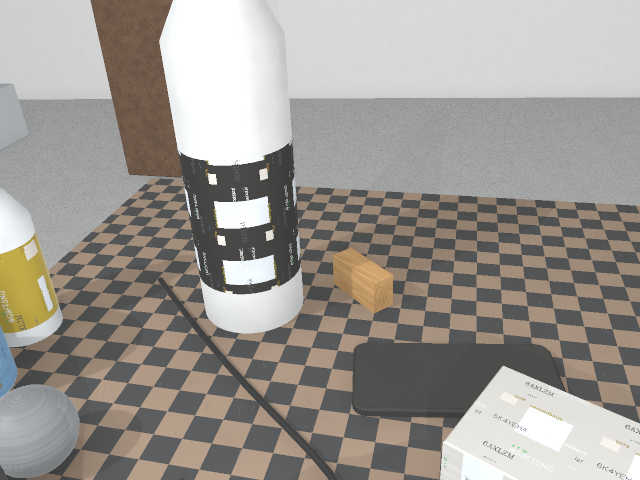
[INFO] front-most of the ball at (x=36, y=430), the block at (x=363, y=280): the ball
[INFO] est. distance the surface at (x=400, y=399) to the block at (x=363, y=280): 12.4 centimetres
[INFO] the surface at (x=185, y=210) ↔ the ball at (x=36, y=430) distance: 38.0 centimetres
